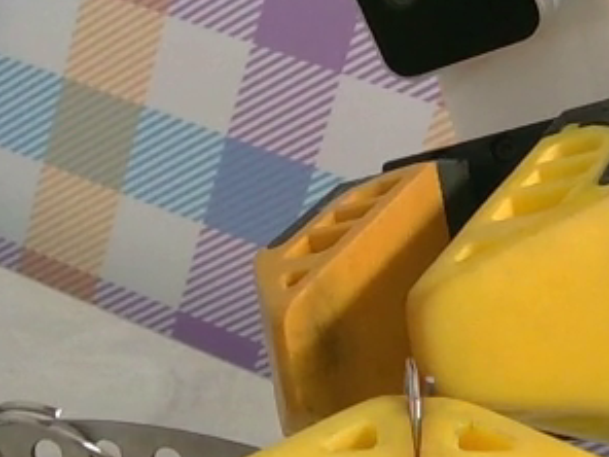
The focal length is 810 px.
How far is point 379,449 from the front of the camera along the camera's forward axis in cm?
8.0

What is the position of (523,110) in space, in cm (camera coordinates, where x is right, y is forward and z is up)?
(5.1, 18.4, 2.8)

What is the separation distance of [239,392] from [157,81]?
29.7 centimetres

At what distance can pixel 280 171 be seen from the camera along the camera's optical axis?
74.4 centimetres

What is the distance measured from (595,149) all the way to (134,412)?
1.706ft

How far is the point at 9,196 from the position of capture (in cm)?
84.2

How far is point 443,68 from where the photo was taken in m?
0.188

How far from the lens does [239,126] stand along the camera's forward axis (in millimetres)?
748

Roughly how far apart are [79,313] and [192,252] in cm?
12.0

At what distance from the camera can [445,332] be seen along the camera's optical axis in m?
0.101

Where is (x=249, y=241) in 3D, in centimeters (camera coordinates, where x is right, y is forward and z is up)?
(-4.9, 76.8, -1.1)

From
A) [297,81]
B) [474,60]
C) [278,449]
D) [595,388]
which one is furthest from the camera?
[297,81]

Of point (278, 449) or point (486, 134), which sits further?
point (486, 134)

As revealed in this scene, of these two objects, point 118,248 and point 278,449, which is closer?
point 278,449

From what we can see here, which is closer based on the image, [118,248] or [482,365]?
[482,365]

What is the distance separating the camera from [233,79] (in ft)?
2.430

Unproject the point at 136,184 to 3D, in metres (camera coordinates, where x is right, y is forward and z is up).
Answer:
(-0.157, 0.795, 0.044)

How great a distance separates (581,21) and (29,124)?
0.730 m

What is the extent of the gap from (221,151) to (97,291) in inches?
7.63

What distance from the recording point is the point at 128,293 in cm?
82.0

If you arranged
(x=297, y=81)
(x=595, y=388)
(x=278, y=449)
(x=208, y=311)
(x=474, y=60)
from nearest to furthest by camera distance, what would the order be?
(x=278, y=449) < (x=595, y=388) < (x=474, y=60) < (x=297, y=81) < (x=208, y=311)

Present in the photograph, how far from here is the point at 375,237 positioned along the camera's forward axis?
13.9cm
